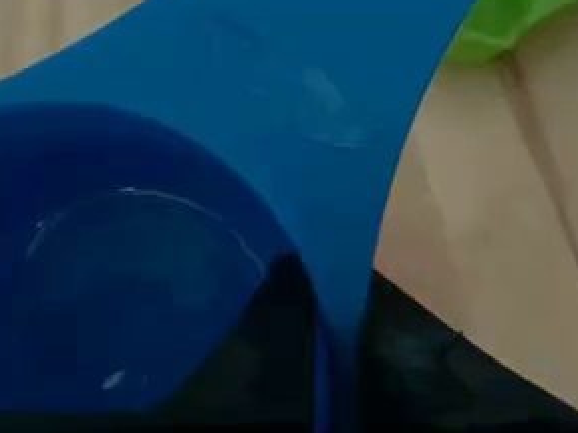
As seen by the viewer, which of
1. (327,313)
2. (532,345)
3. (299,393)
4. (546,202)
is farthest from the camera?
(546,202)

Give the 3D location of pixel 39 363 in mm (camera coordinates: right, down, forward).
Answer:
(-46, 27, 121)

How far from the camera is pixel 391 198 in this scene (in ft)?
0.893

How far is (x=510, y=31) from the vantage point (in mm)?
268

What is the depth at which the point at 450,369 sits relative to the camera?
69mm

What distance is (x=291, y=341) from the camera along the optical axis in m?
0.074

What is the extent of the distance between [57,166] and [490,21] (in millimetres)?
218

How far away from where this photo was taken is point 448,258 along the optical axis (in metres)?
0.261

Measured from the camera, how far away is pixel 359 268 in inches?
3.69

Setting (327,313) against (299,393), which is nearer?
(299,393)

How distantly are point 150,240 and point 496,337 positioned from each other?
0.166m

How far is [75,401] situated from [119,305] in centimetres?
1.9

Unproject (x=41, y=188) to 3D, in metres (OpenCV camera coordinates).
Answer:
(-0.045, -0.005, 0.116)

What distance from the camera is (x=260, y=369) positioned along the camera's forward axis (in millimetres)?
67

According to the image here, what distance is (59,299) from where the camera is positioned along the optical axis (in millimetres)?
125

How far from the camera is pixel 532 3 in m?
0.272

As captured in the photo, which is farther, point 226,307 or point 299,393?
point 226,307

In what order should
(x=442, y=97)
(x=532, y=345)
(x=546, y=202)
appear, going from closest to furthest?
1. (x=532, y=345)
2. (x=546, y=202)
3. (x=442, y=97)

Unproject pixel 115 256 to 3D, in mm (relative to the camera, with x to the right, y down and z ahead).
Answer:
(-34, 8, 127)

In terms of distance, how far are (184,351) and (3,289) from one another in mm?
36

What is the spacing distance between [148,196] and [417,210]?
6.42 inches

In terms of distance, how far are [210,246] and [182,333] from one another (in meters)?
0.017
